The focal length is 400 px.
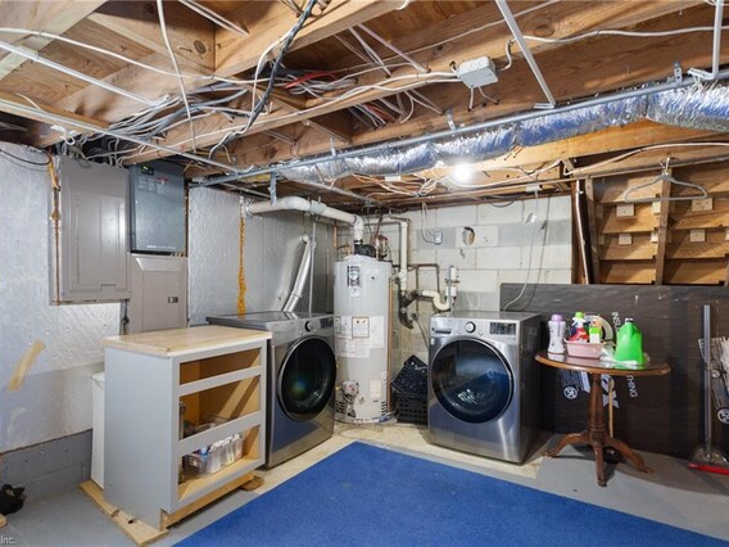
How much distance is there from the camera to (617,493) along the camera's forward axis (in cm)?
224

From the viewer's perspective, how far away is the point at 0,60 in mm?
1438

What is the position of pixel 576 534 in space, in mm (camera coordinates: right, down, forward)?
(1046, 1283, 1898)

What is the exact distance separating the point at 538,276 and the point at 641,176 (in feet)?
3.40

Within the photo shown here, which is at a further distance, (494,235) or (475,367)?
(494,235)

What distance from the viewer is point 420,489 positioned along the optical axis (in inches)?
91.8

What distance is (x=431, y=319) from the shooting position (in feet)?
9.48

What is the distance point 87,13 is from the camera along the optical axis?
1.13 m

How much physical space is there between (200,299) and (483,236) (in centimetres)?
243

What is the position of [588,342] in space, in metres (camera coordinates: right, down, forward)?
(1.44, 0.44, 2.48)

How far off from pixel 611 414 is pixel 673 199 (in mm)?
1601

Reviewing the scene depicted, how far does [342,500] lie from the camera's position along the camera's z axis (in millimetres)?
2238

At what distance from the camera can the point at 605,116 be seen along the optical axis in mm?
1552

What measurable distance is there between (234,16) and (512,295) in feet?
9.39

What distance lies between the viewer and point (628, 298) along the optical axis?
114 inches

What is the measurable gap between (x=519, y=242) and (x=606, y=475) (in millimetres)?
1829

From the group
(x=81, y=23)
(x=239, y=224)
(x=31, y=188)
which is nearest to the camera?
(x=81, y=23)

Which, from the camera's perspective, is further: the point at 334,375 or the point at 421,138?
the point at 334,375

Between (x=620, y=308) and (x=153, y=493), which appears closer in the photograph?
(x=153, y=493)

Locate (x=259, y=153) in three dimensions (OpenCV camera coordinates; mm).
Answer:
(-644, -746, 2486)

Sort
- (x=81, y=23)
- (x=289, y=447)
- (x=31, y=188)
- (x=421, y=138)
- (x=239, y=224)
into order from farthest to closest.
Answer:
(x=239, y=224) → (x=289, y=447) → (x=31, y=188) → (x=421, y=138) → (x=81, y=23)

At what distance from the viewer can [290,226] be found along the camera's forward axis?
3.81m

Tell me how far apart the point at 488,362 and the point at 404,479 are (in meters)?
0.96
